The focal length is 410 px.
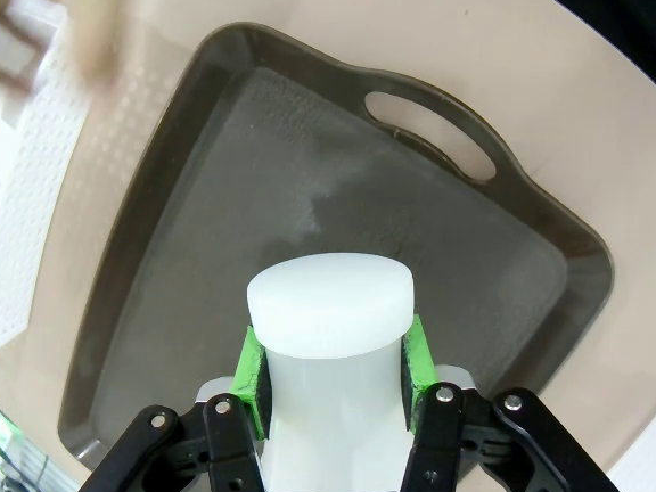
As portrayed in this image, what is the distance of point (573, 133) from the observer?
217 mm

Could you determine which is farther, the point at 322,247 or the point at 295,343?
the point at 322,247

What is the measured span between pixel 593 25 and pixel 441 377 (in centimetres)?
25.3

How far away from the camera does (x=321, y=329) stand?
0.374ft

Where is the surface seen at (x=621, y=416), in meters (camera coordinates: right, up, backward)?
(0.224, -0.129, -0.240)

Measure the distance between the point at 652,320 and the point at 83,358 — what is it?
1.384 feet

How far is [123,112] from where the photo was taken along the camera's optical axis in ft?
0.840

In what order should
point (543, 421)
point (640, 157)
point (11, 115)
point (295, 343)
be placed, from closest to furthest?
point (543, 421), point (295, 343), point (640, 157), point (11, 115)

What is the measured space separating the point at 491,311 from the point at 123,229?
0.775 ft

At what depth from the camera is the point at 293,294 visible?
0.405 feet

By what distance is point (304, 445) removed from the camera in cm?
12.4

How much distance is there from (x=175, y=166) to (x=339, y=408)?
18.6 centimetres

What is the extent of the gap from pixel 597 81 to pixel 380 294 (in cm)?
21.3

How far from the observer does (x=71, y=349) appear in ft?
0.988

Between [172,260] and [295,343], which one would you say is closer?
[295,343]

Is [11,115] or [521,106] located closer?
[521,106]

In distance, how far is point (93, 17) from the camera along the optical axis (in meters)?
0.247

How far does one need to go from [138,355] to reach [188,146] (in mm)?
161

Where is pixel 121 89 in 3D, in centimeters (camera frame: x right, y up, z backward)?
(-14.6, 11.1, -25.4)

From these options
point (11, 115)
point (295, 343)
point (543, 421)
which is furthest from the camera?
point (11, 115)

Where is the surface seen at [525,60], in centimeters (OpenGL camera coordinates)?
(11.9, 11.3, -21.4)

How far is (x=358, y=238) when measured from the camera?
0.243 metres

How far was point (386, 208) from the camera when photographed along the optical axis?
238 mm
